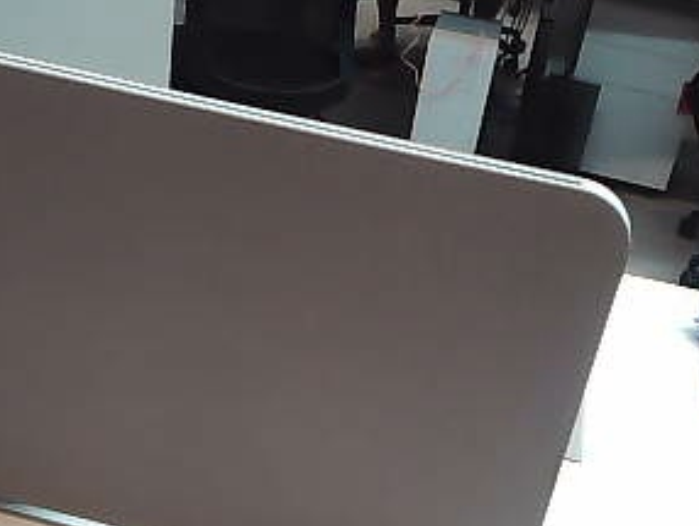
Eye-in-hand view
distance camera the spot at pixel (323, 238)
about 65.9 centimetres
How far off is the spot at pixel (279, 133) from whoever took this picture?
about 63.8 centimetres
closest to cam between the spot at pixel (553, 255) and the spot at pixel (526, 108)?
the spot at pixel (553, 255)
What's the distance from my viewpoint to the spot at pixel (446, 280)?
about 65.4 centimetres
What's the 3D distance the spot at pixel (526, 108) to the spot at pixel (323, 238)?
about 327.4 centimetres
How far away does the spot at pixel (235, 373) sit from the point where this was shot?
about 71.1 centimetres
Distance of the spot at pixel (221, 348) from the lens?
about 70.7 centimetres
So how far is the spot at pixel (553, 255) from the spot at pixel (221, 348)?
about 21.8 centimetres
